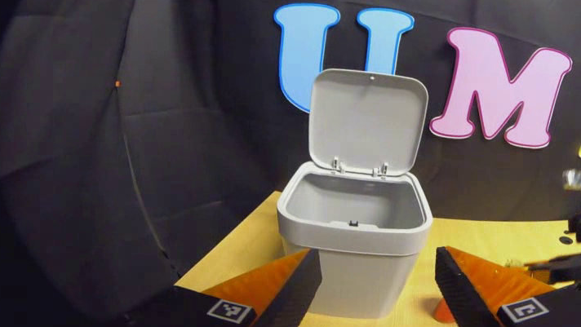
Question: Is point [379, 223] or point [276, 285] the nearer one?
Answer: Point [276, 285]

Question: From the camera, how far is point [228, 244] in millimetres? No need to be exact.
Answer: 644 mm

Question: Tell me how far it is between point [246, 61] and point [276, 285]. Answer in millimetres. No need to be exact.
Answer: 651 mm

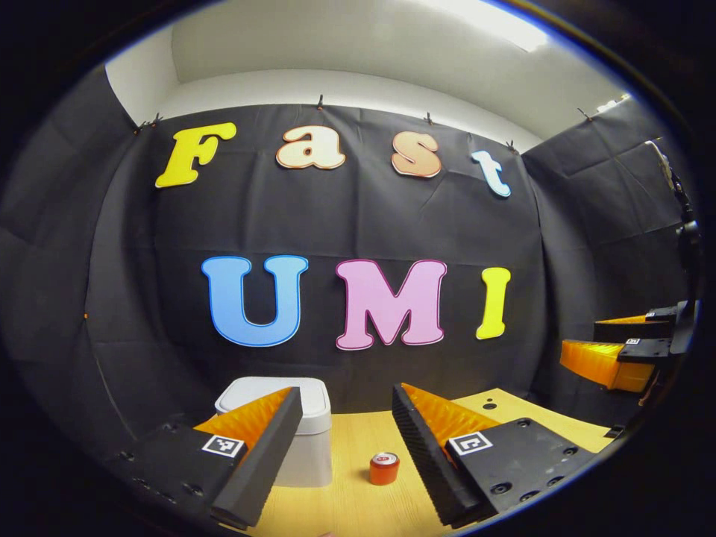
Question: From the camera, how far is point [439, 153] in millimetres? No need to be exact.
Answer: 818 mm

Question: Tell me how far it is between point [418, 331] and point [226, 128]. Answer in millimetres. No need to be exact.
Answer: 1125 mm

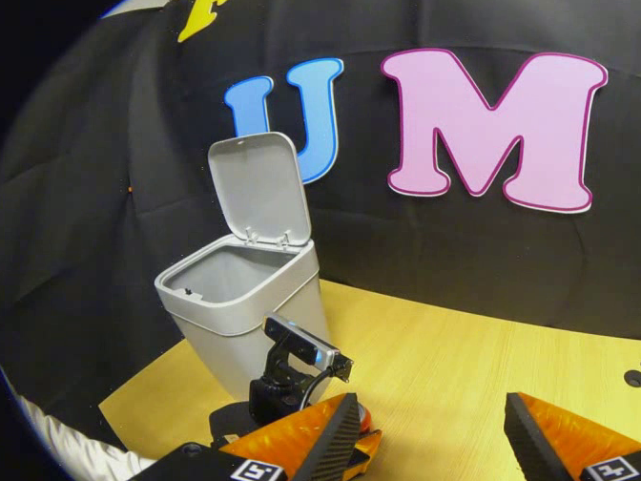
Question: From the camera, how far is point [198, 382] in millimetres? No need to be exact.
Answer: 598 mm

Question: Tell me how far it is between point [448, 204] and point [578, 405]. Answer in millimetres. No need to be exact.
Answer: 530 mm

